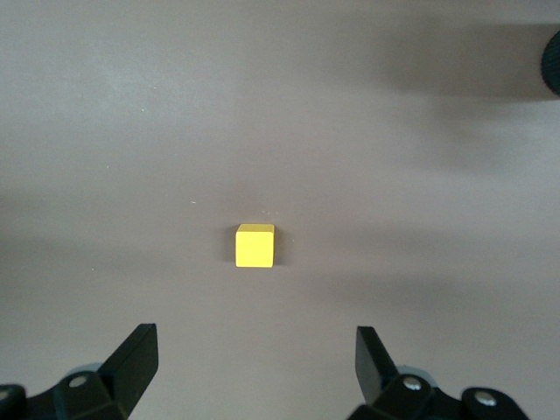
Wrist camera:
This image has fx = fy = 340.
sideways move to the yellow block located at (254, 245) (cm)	left 2.3
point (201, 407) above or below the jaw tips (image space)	below
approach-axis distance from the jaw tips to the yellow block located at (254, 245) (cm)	28.4
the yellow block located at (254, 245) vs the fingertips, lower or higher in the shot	higher
